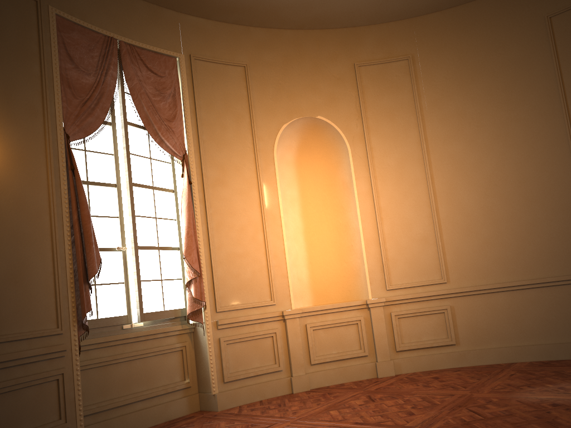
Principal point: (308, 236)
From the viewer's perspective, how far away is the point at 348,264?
609cm

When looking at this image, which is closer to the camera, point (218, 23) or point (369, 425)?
point (369, 425)

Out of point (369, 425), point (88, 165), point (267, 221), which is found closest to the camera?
point (369, 425)

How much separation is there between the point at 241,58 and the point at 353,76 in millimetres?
1377

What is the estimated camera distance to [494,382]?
15.3 feet

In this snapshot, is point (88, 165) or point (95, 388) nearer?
point (95, 388)

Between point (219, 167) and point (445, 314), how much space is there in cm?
307

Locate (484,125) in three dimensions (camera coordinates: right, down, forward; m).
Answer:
(2.07, -1.31, 5.80)

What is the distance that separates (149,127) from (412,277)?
3349 millimetres

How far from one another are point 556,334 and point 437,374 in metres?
1.36

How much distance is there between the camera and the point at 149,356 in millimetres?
4743

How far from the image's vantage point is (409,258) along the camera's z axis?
585cm

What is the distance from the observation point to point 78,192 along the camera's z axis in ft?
13.5

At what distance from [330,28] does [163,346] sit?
4.25 m

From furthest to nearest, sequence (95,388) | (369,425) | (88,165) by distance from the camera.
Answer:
(88,165) > (95,388) > (369,425)

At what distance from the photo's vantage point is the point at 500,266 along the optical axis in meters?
5.64

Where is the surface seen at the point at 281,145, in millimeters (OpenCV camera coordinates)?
(-325, -1121, 6080)

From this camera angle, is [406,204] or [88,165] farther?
[406,204]

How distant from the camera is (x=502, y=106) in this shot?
5737 mm

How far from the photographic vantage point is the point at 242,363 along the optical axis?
17.0 ft

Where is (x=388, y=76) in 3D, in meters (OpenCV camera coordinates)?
(0.99, -1.98, 6.10)

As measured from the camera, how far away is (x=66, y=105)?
4.25 m

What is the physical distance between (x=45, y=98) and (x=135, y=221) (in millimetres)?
1297
